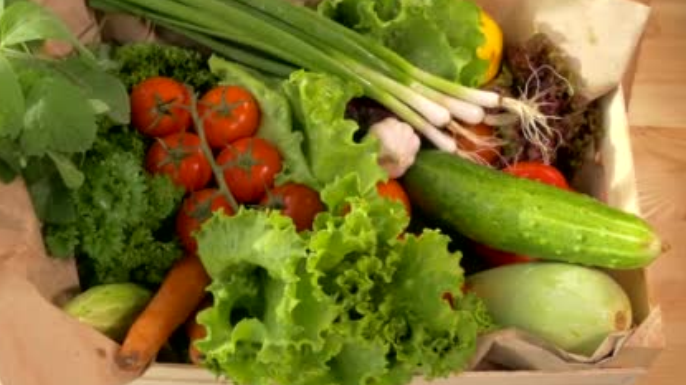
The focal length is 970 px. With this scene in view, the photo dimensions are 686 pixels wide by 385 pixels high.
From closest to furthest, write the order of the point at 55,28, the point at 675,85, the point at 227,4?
the point at 55,28
the point at 227,4
the point at 675,85

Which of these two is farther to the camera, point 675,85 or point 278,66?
point 675,85

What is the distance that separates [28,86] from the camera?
775 mm

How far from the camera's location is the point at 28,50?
2.76 feet

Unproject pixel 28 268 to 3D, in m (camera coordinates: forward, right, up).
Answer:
(0.81, -0.27, -0.06)

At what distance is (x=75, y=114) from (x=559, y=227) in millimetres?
440

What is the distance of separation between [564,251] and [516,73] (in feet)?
0.79

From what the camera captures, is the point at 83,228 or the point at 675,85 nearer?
the point at 83,228

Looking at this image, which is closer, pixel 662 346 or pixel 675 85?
pixel 662 346

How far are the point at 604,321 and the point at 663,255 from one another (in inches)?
10.7

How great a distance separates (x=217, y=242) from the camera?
0.79 meters

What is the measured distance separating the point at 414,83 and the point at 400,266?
27 centimetres

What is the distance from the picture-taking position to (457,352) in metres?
0.78

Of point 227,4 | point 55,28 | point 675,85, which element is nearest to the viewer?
point 55,28

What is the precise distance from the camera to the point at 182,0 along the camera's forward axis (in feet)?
3.07

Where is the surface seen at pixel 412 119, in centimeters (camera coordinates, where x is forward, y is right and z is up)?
(99, 7, 7)

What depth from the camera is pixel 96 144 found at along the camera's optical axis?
86cm

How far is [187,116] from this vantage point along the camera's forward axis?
923mm

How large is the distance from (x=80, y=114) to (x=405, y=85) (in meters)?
0.36

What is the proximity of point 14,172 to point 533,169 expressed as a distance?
0.51 meters

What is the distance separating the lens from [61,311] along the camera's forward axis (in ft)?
2.52

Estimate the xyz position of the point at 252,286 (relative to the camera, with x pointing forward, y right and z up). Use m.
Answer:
(0.80, -0.08, -0.08)

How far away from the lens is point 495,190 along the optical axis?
0.92 m
